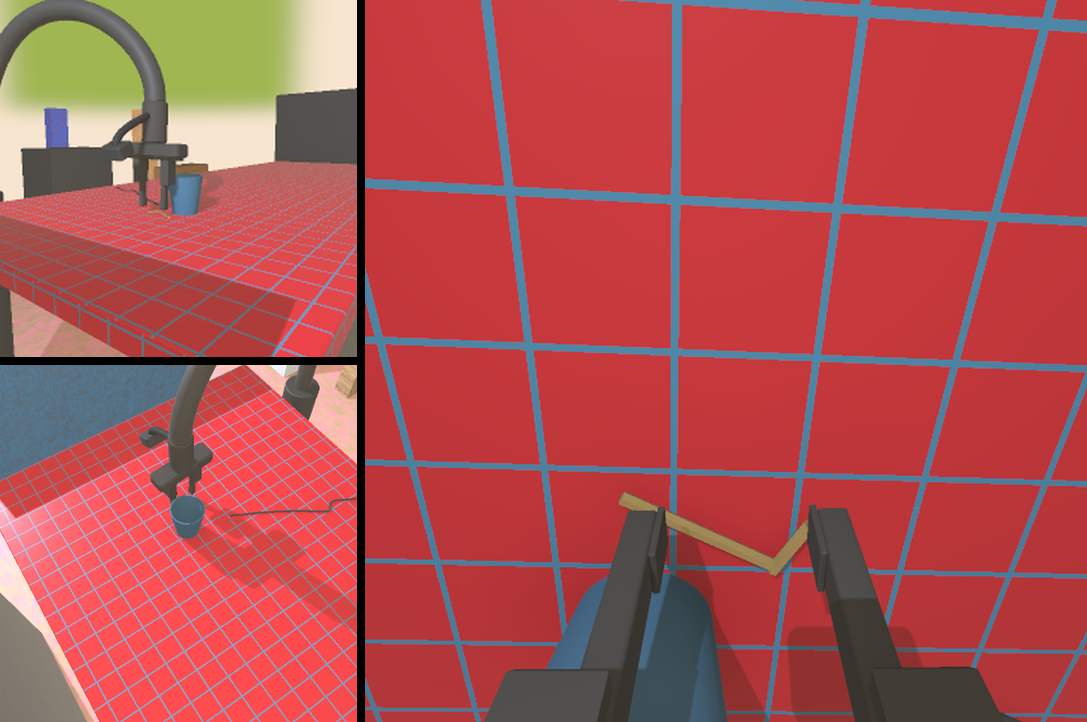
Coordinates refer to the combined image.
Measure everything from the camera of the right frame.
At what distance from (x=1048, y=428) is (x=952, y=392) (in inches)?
1.40

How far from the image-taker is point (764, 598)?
0.539ft

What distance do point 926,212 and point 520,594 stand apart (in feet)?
0.61

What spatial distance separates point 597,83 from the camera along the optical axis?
0.10 metres

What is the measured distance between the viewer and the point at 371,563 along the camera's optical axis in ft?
0.51

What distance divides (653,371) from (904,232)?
79 mm

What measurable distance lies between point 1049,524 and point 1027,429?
0.04 meters

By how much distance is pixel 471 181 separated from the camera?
10.9 cm

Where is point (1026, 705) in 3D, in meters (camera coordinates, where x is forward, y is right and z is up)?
(0.192, 0.131, -0.151)

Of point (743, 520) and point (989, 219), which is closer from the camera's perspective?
point (989, 219)

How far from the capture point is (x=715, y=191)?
111mm

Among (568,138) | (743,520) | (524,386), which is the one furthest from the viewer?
(743,520)

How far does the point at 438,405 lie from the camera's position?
13.2 cm

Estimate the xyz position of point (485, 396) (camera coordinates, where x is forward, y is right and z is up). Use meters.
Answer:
(0.131, -0.072, -0.011)

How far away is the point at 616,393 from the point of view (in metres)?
0.13

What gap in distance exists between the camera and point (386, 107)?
0.10 meters
